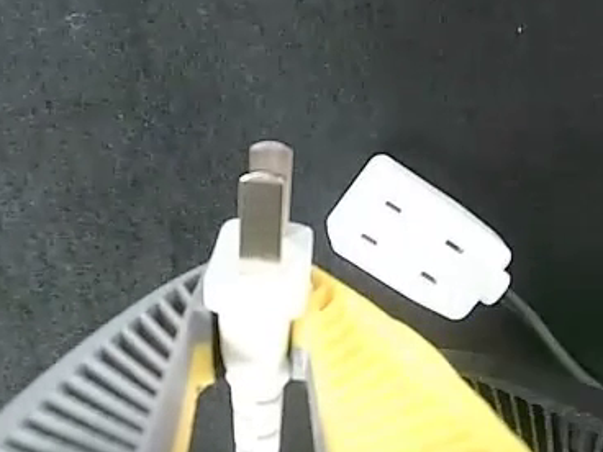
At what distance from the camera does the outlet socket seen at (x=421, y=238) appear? 22.1 cm
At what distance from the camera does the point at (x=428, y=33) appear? 21.5 cm
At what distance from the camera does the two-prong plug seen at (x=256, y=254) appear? 11.5 cm
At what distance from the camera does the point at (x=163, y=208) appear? 22.9 cm
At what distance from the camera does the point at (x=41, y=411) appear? 9.0 cm
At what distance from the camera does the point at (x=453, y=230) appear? 22.1 cm
